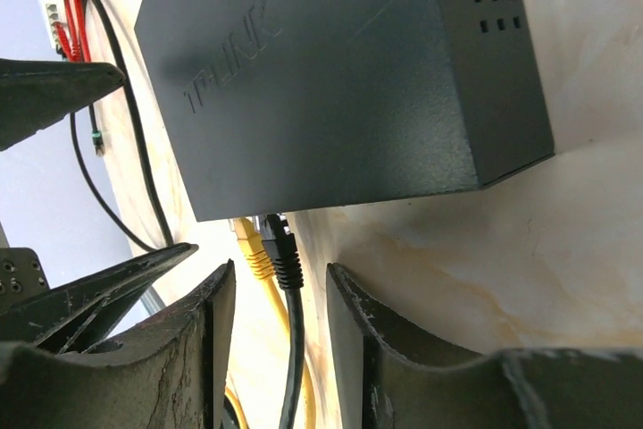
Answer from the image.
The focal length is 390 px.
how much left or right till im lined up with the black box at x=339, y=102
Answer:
right: 0.014 metres
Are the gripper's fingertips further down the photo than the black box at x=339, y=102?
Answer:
yes
